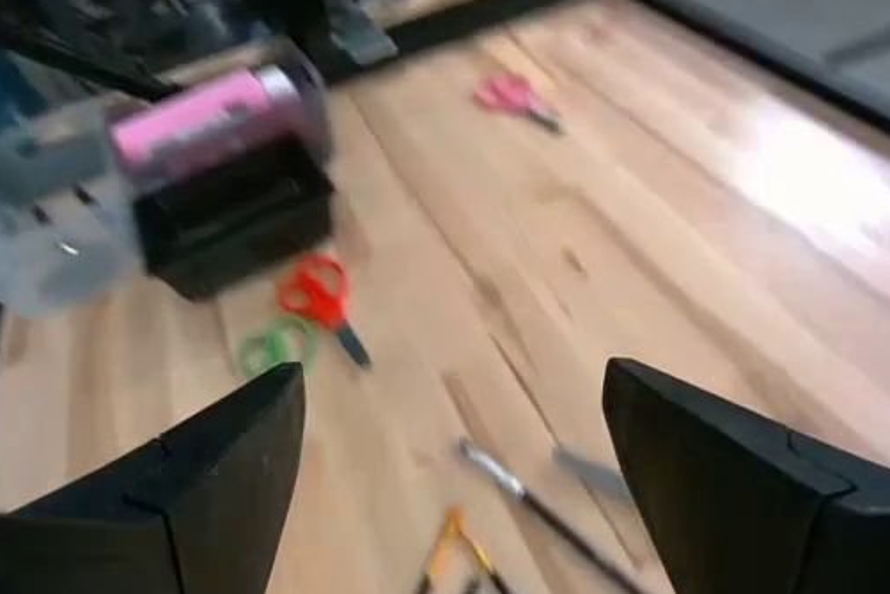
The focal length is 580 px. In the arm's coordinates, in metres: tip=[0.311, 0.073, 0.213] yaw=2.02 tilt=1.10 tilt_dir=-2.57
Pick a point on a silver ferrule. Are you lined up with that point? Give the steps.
Silver ferrule: at (509, 483)
Spot straight below the gripper: below the picture
Error right in the picture ≈ -0.010 m
Error up in the picture ≈ 0.075 m
Picture right, in the arm's axes = (cos(yaw), sin(yaw)) = (cos(2.02), sin(2.02)) = (-0.434, 0.901)
Picture up, in the arm's axes = (-sin(yaw), cos(yaw)) = (-0.901, -0.434)
Move = error right × picture right + error up × picture up = -0.010 × (-0.434, 0.901) + 0.075 × (-0.901, -0.434) = (-0.063, -0.042) m
Target = tip + move = (0.311, 0.073) + (-0.063, -0.042) = (0.248, 0.031) m
Length of the move = √((-0.063)² + (-0.042)²) = 0.076 m
Lined up (within 0.02 m)? 0.076 ≥ 0.02, so no
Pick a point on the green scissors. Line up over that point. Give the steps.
Green scissors: at (265, 350)
Spot straight below the gripper: below the picture
Error right in the picture ≈ -0.177 m
Error up in the picture ≈ 0.191 m
Picture right, in the arm's axes = (cos(yaw), sin(yaw)) = (cos(2.02), sin(2.02)) = (-0.434, 0.901)
Picture up, in the arm's axes = (-sin(yaw), cos(yaw)) = (-0.901, -0.434)
Move = error right × picture right + error up × picture up = -0.177 × (-0.434, 0.901) + 0.191 × (-0.901, -0.434) = (-0.095, -0.242) m
Target = tip + move = (0.311, 0.073) + (-0.095, -0.242) = (0.216, -0.169) m
Length of the move = √((-0.095)² + (-0.242)²) = 0.260 m
Already lined up (within 0.02 m)? 0.260 ≥ 0.02, so no
